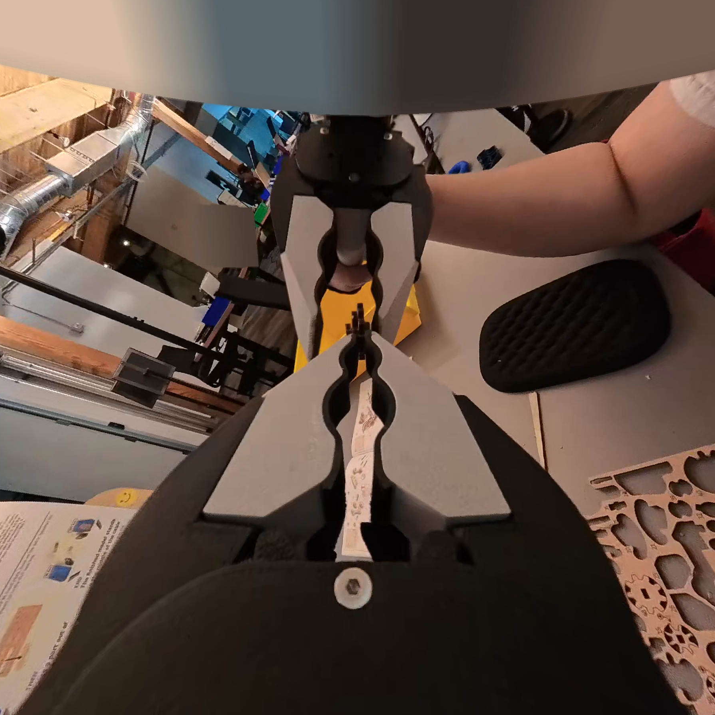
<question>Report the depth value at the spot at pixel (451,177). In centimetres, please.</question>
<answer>roughly 29.8 centimetres</answer>
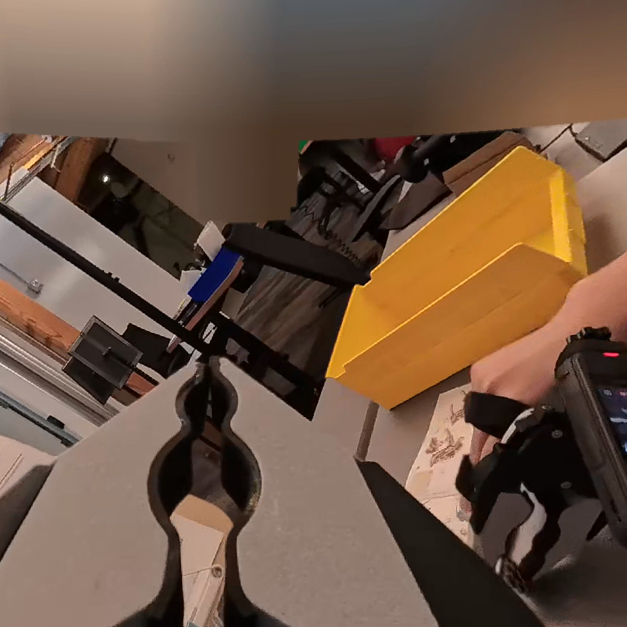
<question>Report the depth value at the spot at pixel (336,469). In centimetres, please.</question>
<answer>roughly 9.3 centimetres</answer>
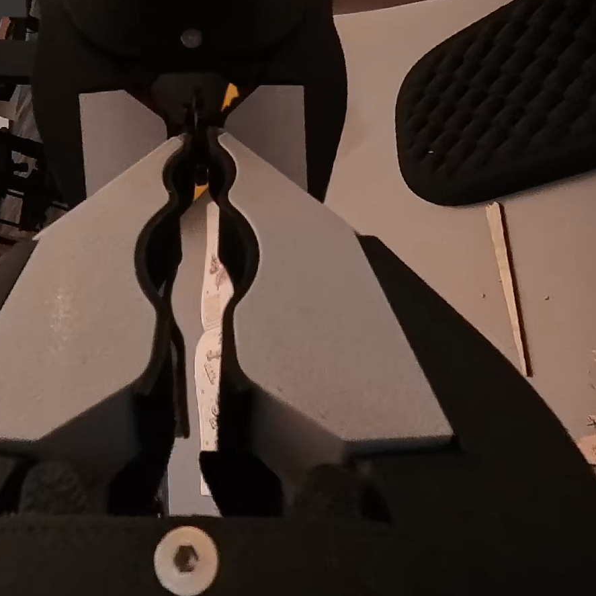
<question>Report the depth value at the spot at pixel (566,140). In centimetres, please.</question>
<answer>roughly 31.9 centimetres</answer>
